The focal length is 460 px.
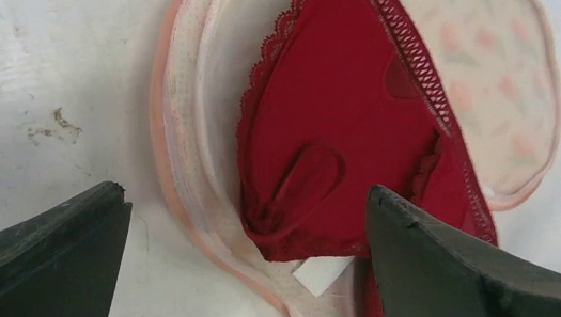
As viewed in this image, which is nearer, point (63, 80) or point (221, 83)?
point (63, 80)

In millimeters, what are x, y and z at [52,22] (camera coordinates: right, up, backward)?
(-95, 57, -186)

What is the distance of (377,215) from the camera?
133 millimetres

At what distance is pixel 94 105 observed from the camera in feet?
0.652

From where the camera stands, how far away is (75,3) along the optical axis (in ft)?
0.627

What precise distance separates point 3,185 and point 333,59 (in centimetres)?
15.3

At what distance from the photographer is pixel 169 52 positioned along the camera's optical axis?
0.193 metres

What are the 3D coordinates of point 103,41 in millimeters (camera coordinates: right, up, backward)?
(-79, 52, -199)

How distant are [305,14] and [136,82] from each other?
8.3 centimetres

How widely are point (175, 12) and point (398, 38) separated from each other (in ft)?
0.374

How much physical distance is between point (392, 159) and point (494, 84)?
0.189 m

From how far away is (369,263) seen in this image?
0.306 m

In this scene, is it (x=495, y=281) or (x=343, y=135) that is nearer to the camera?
(x=495, y=281)

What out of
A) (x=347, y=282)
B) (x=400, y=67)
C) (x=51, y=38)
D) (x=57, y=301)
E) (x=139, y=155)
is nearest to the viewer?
(x=57, y=301)

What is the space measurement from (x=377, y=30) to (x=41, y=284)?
0.191 meters

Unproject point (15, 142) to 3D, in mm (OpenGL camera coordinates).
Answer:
(-107, 6, -181)

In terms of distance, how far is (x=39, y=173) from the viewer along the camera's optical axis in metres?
0.187

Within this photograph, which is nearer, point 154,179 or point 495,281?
point 495,281

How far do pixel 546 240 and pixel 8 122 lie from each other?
46.1 centimetres

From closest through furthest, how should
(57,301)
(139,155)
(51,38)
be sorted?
1. (57,301)
2. (51,38)
3. (139,155)

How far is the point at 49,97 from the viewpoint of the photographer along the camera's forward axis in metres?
0.188

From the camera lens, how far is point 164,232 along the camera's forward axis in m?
0.222

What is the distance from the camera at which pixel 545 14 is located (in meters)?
0.429
